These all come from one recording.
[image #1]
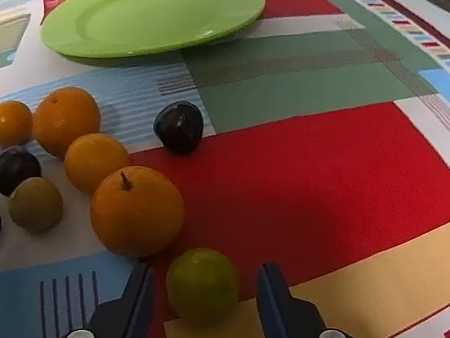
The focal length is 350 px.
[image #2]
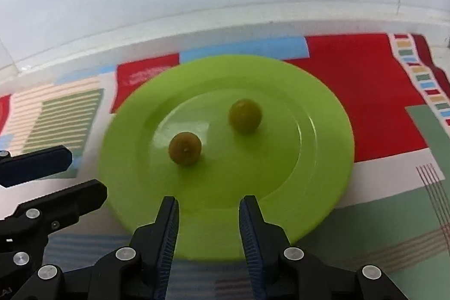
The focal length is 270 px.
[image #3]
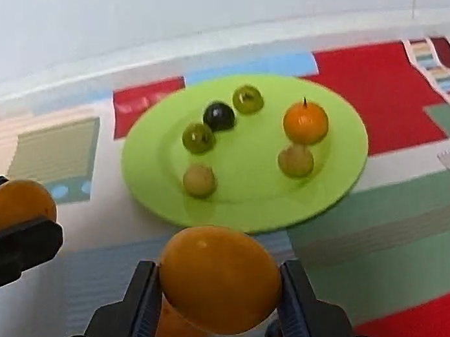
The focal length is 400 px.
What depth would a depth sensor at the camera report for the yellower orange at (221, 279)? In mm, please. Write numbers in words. one hundred six millimetres
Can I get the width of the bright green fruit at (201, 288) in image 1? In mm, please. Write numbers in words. twenty-seven millimetres
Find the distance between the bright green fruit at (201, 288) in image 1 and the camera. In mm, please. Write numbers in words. one hundred twenty-three millimetres
